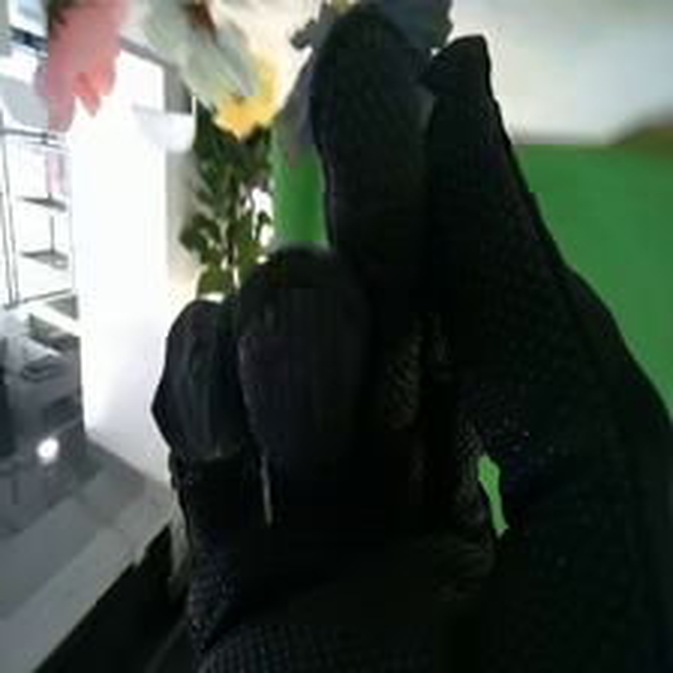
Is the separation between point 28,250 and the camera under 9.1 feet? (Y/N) N
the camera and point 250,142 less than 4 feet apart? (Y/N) N
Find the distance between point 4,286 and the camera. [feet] about 11.6 feet
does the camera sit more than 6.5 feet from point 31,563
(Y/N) Y
